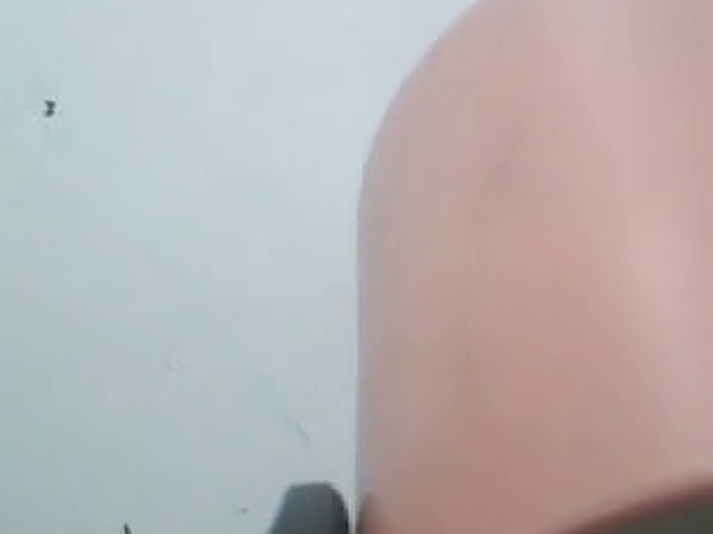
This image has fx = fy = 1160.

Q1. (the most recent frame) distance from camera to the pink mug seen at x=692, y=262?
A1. Close to 0.091 m.

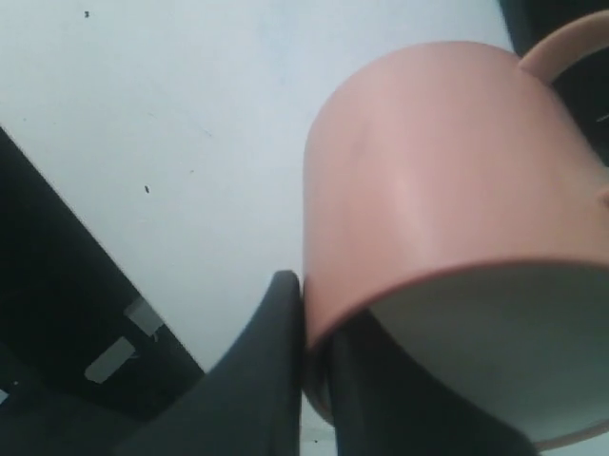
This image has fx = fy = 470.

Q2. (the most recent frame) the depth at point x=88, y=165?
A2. About 0.275 m from the camera.

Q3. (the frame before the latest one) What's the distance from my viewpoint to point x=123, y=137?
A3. Looks like 0.245 m.

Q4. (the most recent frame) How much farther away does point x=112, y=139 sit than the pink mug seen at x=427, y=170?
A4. 0.178 m farther.

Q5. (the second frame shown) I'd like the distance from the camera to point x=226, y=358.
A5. Its depth is about 0.087 m.

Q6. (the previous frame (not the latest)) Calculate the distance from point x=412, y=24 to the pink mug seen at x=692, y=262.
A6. About 0.152 m.

